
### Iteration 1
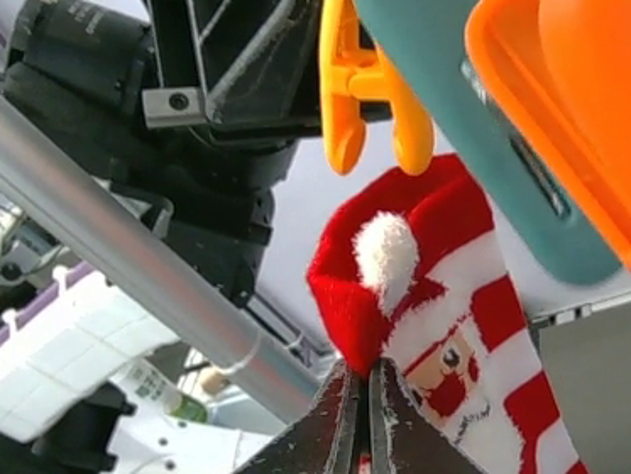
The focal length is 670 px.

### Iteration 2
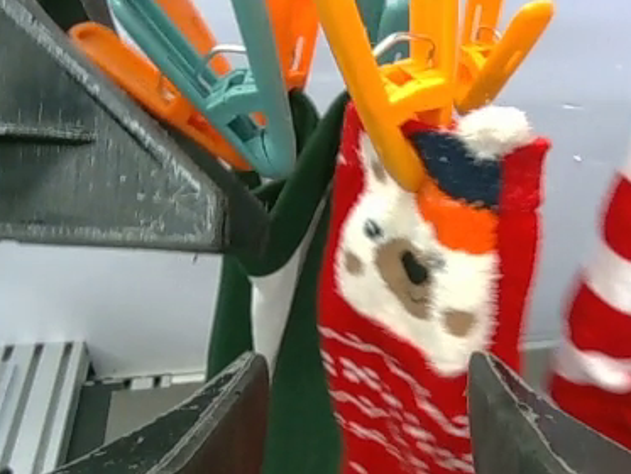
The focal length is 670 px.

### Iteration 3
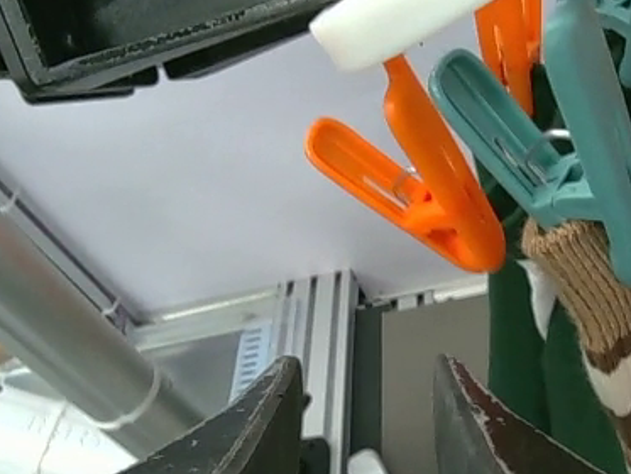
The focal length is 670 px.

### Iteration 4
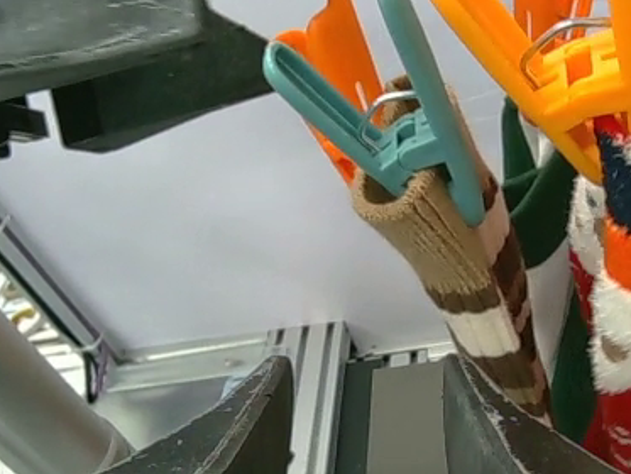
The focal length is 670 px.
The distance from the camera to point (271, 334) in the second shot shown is 29.1 centimetres.
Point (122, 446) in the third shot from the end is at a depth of 9.5 centimetres.
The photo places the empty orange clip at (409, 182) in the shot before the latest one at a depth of 15.1 centimetres.
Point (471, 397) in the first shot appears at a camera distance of 16.3 centimetres.
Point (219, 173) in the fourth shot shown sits 62.1 centimetres from the camera.
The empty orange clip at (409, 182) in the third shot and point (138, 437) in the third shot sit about 9.6 centimetres from each other.
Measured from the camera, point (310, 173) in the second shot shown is 26.5 centimetres away.
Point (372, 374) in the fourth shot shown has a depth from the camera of 66.1 centimetres.
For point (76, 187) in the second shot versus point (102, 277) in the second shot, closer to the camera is point (76, 187) in the second shot.
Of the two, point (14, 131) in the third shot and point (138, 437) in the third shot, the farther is point (14, 131) in the third shot.
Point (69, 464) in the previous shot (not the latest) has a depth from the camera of 43.6 centimetres.
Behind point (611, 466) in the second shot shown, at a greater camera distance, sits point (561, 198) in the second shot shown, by 58.7 centimetres.
